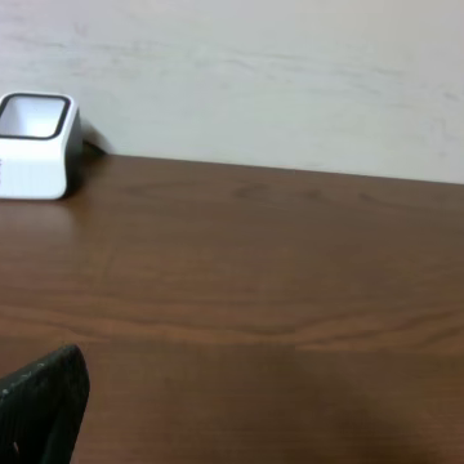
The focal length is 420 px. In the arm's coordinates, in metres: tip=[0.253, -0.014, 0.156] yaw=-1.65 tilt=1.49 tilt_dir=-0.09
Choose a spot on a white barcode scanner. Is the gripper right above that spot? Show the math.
White barcode scanner: pixel (30, 139)
Where the gripper would land: below the image
Gap right in the image ≈ -0.265 m
Gap up in the image ≈ 0.348 m
Image right, in the arm's axes = (cos(yaw), sin(yaw)) = (cos(-1.65), sin(-1.65)) = (-0.079, -0.997)
Image up, in the arm's axes = (-sin(yaw), cos(yaw)) = (0.997, -0.079)
Move = gap right × image right + gap up × image up = -0.265 × (-0.079, -0.997) + 0.348 × (0.997, -0.079) = (0.368, 0.237) m
New position = tip + move = (0.253, -0.014) + (0.368, 0.237) = (0.621, 0.223) m
Length of the move = √(0.368² + 0.237²) = 0.438 m
Lined up (within 0.02 m)? 0.438 ≥ 0.02, so no
